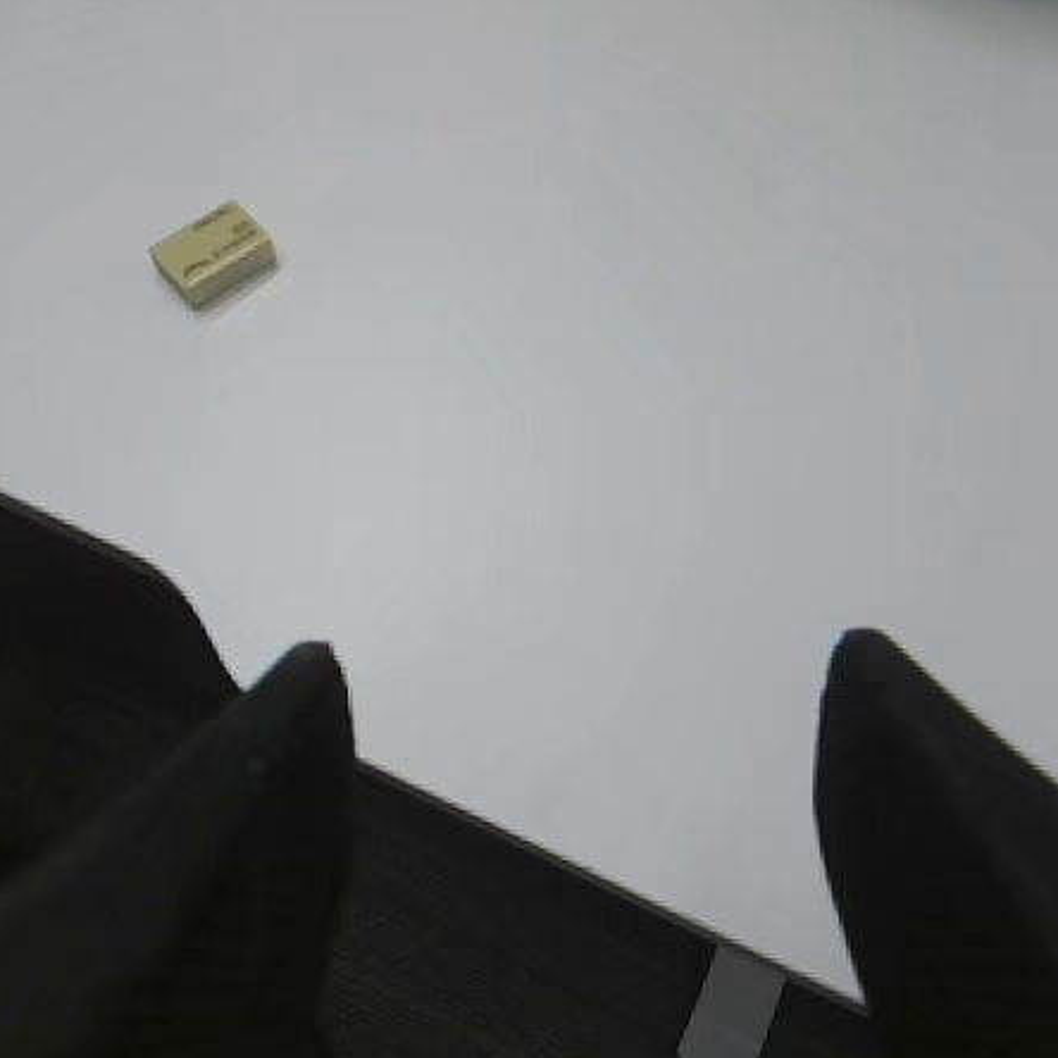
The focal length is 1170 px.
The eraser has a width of 0.9 in.
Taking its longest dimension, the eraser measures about 1.3 in.
